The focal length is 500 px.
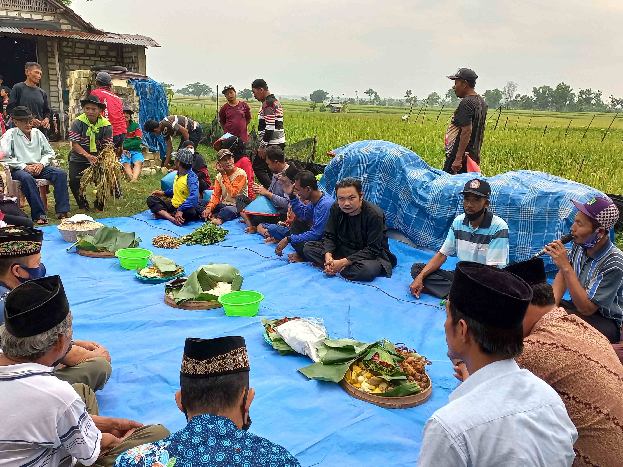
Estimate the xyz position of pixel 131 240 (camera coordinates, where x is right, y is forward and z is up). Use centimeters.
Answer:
(-205, 559, -8)

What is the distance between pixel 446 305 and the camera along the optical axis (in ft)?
5.36

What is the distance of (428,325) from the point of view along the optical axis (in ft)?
13.1

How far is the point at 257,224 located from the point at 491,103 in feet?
167

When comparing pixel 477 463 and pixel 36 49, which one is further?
pixel 36 49

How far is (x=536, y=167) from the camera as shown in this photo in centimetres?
812

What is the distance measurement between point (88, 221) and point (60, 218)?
4.09 feet

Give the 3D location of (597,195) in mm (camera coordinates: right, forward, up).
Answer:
(2577, 4533, 343)

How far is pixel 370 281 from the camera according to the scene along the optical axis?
481cm

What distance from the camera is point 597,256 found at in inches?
133

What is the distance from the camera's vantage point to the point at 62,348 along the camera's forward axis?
190 cm

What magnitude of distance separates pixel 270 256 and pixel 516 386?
427 centimetres

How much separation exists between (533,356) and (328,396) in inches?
52.9

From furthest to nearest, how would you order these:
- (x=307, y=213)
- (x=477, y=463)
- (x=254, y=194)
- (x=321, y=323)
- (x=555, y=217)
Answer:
1. (x=254, y=194)
2. (x=307, y=213)
3. (x=555, y=217)
4. (x=321, y=323)
5. (x=477, y=463)

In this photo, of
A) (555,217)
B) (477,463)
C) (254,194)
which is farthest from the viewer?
(254,194)

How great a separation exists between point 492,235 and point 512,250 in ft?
2.92

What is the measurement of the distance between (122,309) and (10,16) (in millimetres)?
13009

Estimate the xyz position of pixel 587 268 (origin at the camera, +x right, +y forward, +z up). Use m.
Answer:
(1.89, 3.45, -0.24)

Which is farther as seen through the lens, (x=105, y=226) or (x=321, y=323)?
(x=105, y=226)

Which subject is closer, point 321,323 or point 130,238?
point 321,323

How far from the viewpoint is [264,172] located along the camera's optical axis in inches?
323

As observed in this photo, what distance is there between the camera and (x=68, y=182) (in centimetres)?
749

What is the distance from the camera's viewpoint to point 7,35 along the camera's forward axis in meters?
12.7
